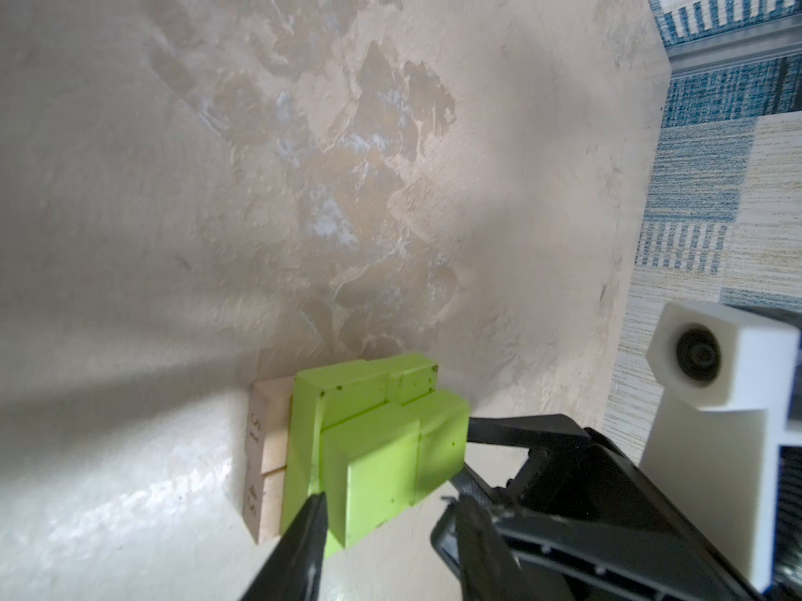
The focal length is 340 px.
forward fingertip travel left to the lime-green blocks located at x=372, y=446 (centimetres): 1.0
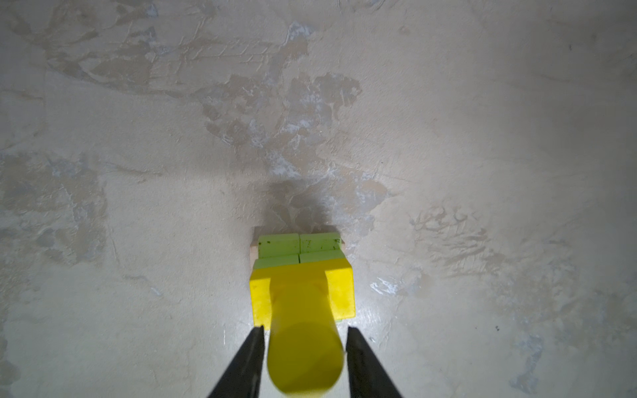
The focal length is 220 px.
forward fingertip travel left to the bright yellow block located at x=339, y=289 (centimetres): 3.1
